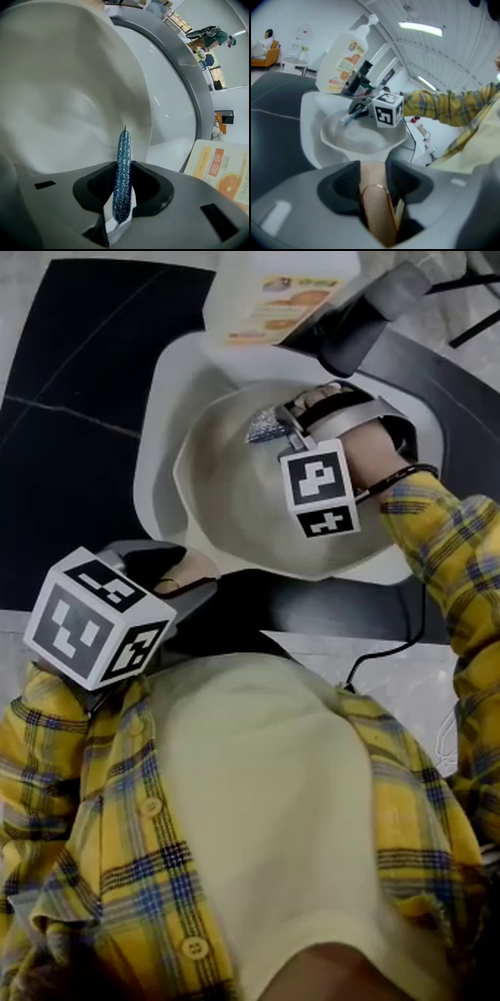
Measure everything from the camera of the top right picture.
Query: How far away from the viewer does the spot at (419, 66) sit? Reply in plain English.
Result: 277.7 cm or so.
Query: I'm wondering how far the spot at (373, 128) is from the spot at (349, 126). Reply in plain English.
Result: Estimated: 11.6 cm.
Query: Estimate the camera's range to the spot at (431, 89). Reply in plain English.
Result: 345.8 cm.
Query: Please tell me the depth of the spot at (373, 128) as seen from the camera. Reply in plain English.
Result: Approximately 36.3 cm.
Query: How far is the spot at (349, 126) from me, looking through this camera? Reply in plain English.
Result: Around 33.6 cm.
